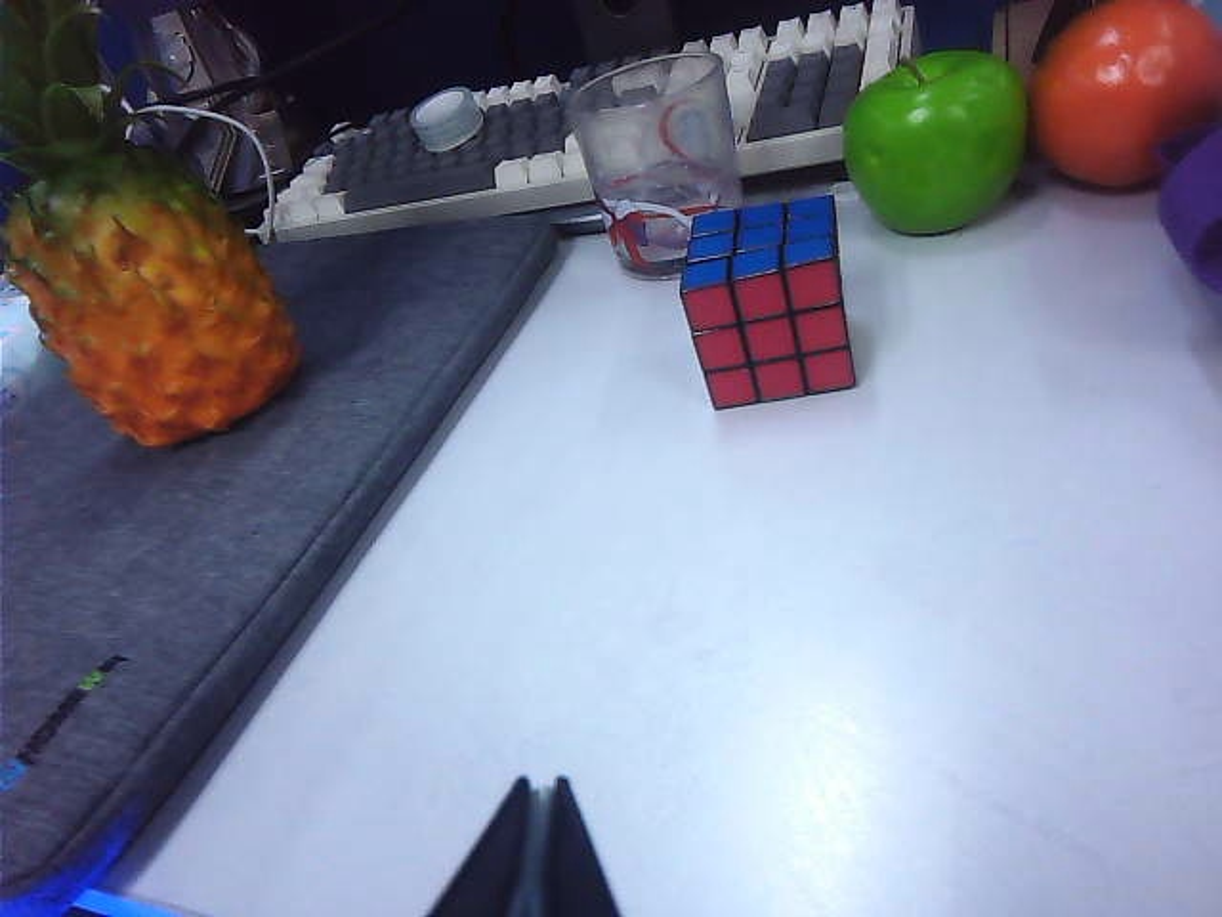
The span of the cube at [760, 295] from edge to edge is six centimetres.
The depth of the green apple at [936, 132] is thirty-eight centimetres.
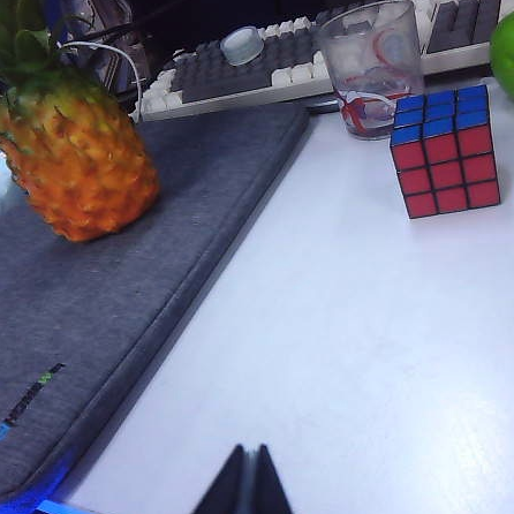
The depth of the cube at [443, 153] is thirty-two centimetres.
